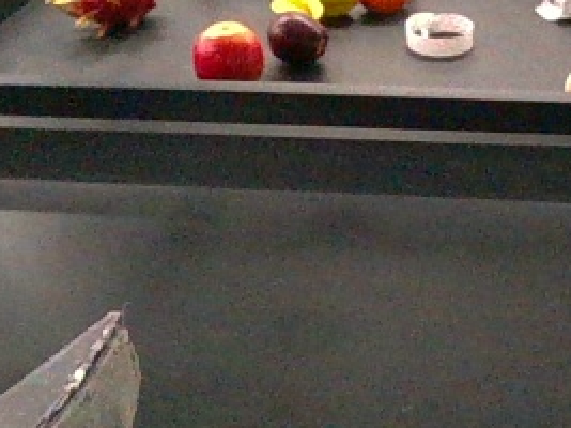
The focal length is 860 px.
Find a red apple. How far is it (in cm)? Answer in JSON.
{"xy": [229, 52], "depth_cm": 109.9}
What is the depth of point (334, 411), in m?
0.661
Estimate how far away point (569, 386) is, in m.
0.679
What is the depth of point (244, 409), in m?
0.665
